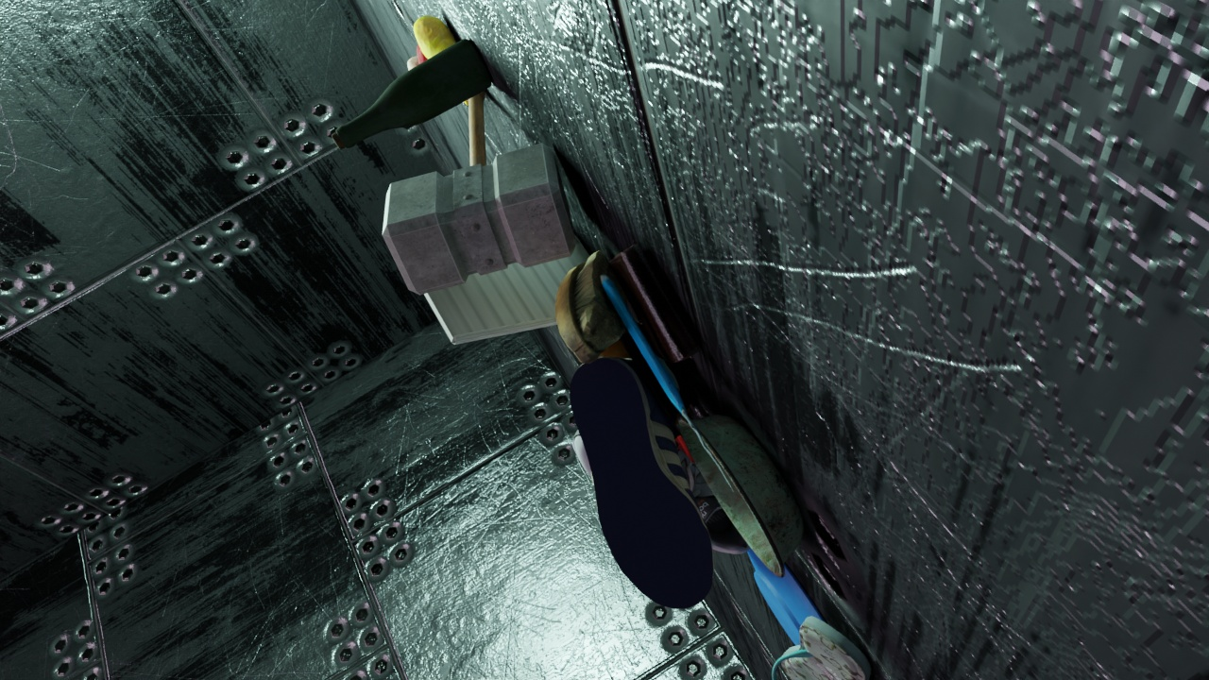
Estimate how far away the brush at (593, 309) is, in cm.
77.9
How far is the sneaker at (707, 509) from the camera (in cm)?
94.6
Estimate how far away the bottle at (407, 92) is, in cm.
90.7
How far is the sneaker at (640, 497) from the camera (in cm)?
81.2
